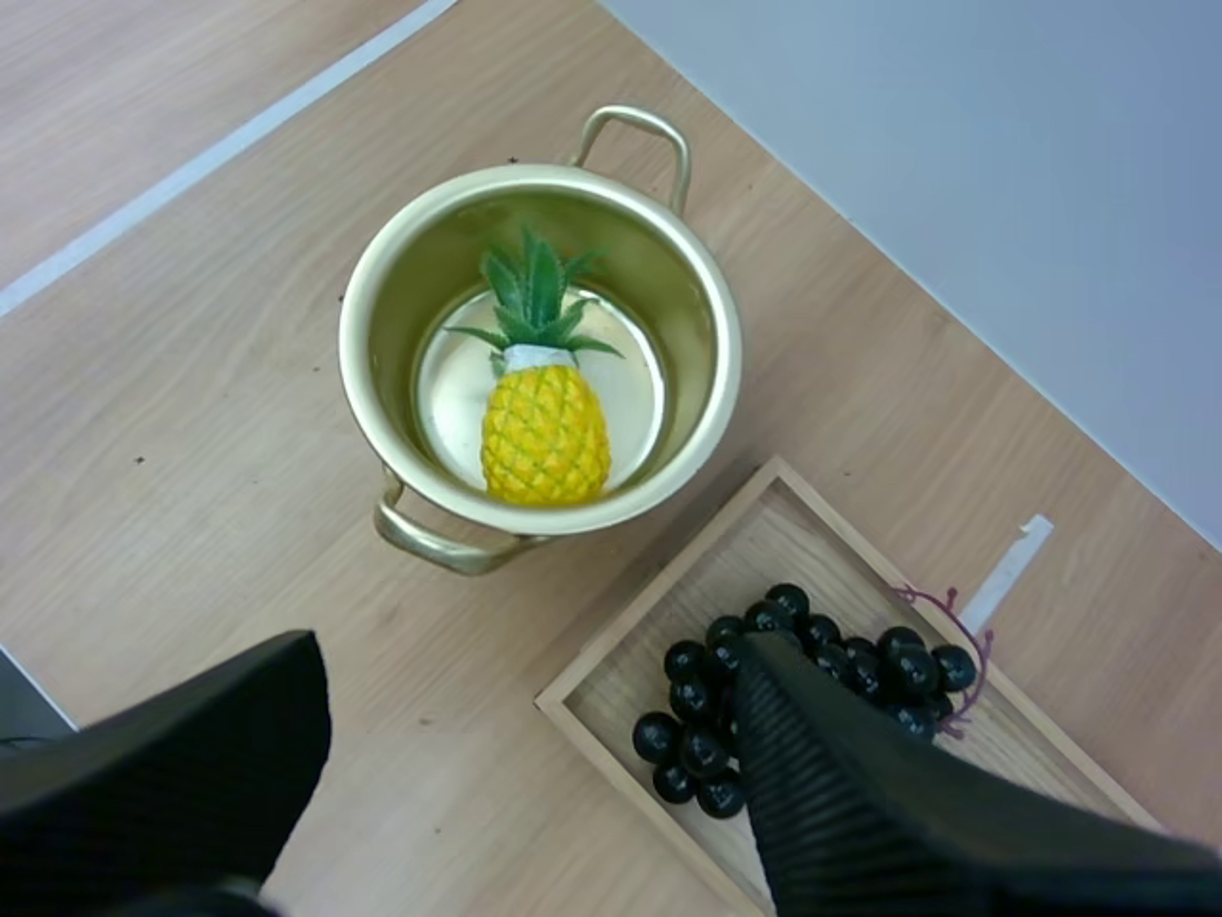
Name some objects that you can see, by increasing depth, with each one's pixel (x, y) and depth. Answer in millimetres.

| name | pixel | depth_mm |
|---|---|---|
| yellow toy pineapple | [545, 428] | 308 |
| gold metal pot | [417, 392] | 357 |
| wooden tray | [778, 526] | 360 |

